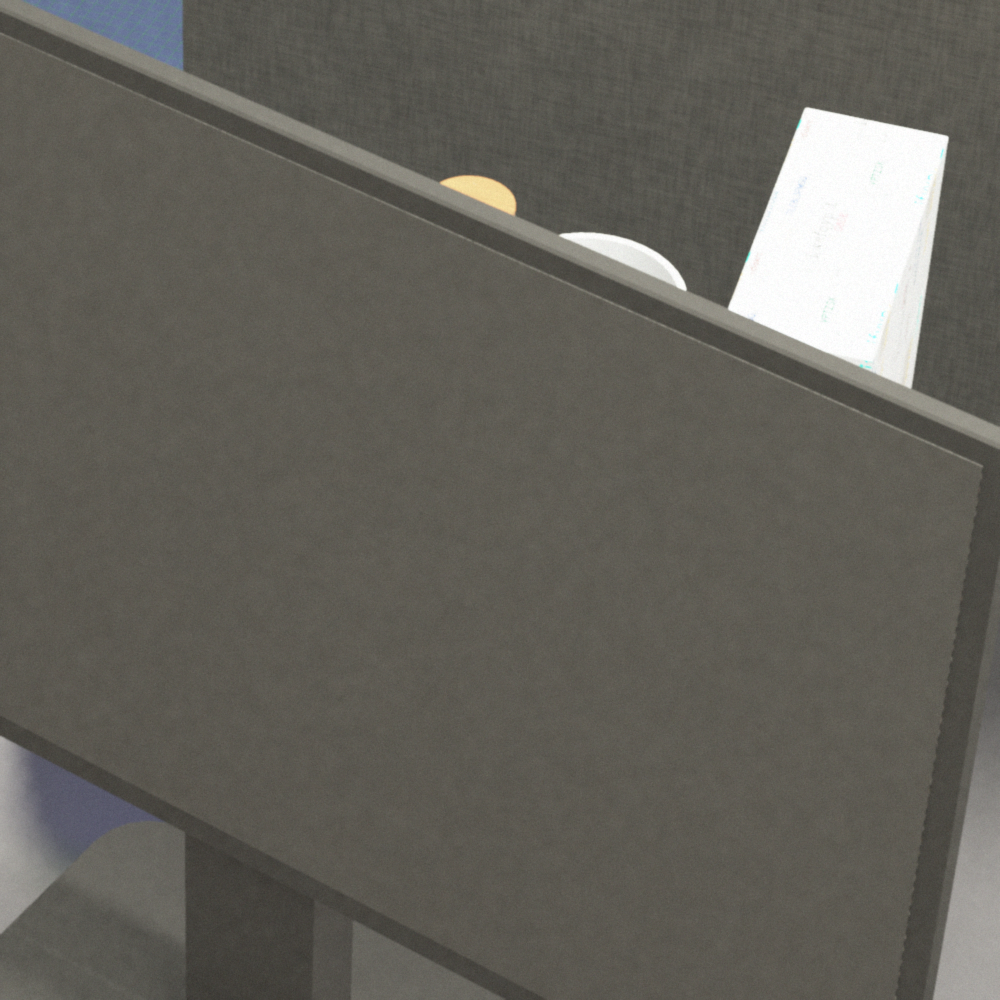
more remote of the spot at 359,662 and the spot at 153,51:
the spot at 153,51
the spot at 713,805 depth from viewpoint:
1.26 metres
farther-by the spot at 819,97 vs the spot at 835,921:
0.81 metres
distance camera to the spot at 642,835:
1.29 metres
